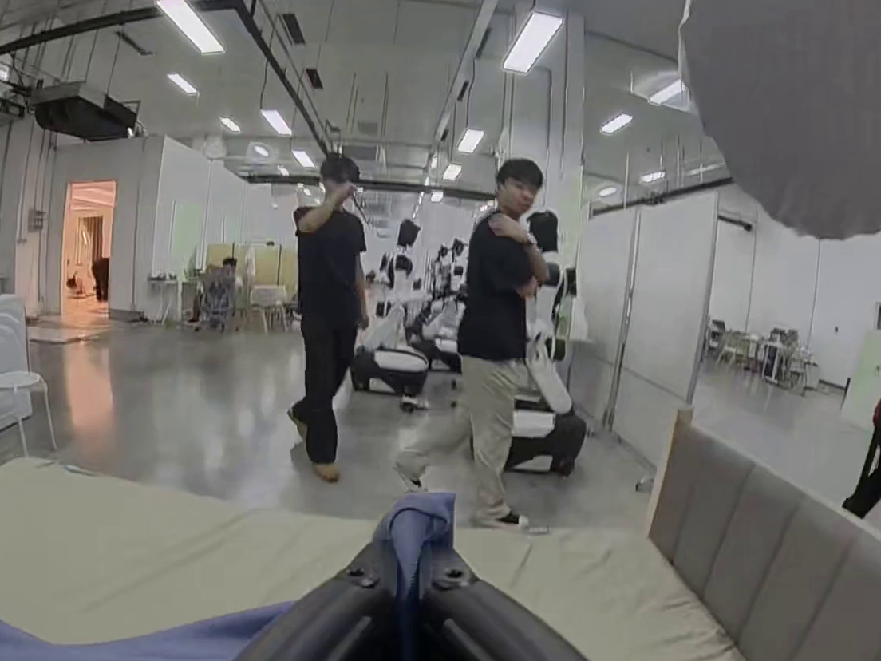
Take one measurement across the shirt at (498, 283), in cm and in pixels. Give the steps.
True span ~ 53.1 cm
Opposite edges: (489, 360), (504, 237)
Span in the image = sqrt((504 - 489)**2 + (360 - 237)**2) = 124 px
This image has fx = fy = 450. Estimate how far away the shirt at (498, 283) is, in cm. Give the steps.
Depth = focal length * true span / span in the image = 450 * 53.1 / 124 = 192.7 cm
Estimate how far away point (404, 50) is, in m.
6.475
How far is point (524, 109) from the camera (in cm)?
581.7
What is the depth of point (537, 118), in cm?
580.7
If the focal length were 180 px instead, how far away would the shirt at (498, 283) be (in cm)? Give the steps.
Depth = focal length * true span / span in the image = 180 * 53.1 / 124 = 77.1 cm
